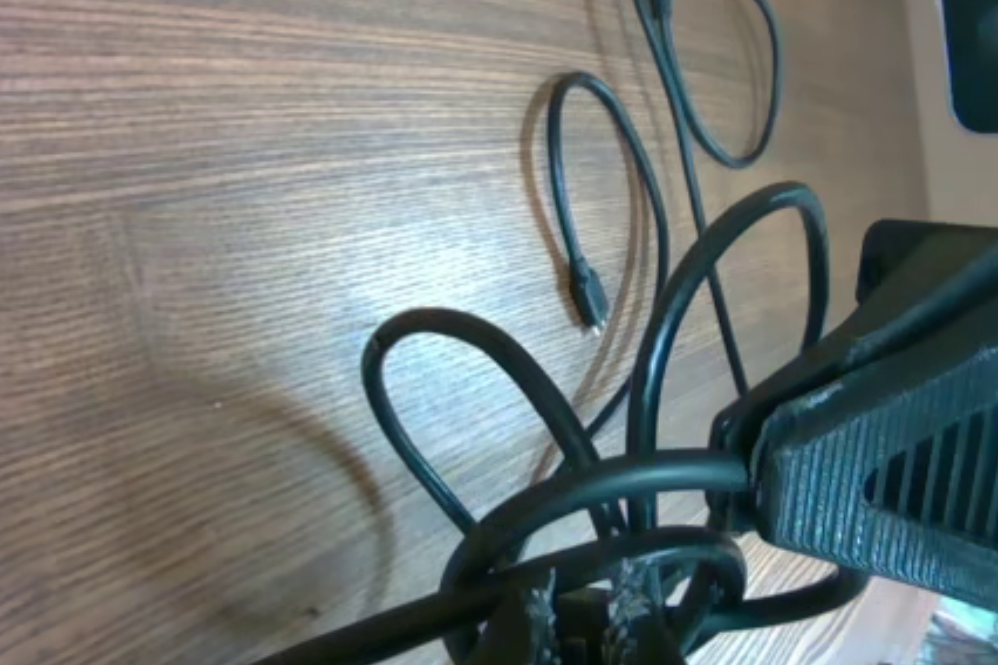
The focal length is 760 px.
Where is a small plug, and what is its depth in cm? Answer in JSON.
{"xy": [589, 293], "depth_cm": 32.4}
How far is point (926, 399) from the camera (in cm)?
10.5
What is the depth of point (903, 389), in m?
0.10
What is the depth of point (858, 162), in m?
0.68
